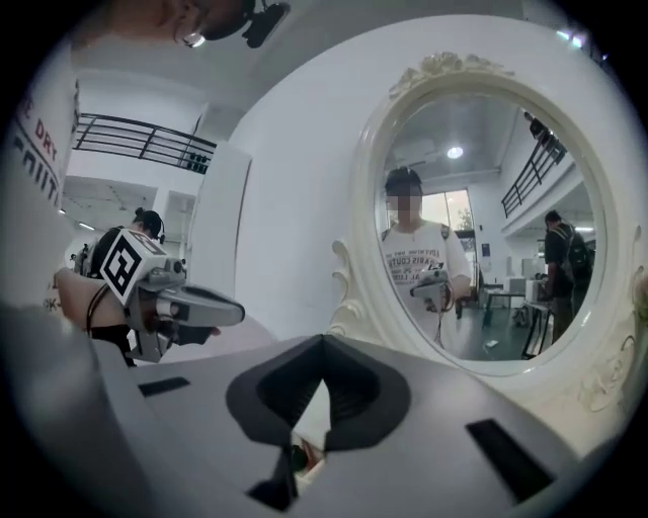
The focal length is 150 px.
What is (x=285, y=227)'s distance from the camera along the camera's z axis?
1.723ft

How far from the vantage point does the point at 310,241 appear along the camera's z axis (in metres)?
0.435

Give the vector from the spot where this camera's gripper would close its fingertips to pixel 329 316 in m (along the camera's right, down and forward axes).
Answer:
(0.018, 0.085, 0.256)

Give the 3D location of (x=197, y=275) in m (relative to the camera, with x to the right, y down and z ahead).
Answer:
(-0.677, 0.083, 0.675)

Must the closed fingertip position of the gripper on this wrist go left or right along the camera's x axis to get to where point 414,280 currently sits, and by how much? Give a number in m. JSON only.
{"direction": "right", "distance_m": 0.161}

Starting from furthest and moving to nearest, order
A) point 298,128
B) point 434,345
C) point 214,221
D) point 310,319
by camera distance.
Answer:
point 214,221 → point 298,128 → point 310,319 → point 434,345

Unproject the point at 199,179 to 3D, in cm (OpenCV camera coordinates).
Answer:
(-228.2, -147.2, 213.6)

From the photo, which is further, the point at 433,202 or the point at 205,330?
the point at 433,202

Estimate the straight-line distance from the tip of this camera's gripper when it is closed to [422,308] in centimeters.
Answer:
20.8

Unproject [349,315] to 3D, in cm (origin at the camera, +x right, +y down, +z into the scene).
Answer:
(4.7, 10.4, 27.8)

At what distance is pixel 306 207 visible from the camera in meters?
0.460

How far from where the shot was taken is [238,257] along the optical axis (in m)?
0.809

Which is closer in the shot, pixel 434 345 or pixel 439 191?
pixel 434 345

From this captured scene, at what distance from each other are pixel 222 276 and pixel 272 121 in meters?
1.049

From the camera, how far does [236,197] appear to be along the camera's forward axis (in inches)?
32.78

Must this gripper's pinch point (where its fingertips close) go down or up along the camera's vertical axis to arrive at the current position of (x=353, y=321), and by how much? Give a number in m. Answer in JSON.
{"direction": "down", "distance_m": 0.062}

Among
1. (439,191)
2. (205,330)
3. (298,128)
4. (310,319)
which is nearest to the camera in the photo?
(205,330)

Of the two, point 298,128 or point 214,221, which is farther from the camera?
point 214,221

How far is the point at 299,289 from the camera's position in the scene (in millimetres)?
446

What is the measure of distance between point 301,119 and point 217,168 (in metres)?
0.584

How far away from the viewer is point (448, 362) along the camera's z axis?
17.3 centimetres

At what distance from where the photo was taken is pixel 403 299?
237 mm

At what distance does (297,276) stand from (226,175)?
2.769 feet

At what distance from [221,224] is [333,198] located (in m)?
0.731

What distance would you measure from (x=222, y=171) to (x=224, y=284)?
69.1 centimetres

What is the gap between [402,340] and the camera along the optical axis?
206mm

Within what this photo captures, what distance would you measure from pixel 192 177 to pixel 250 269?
2.882m
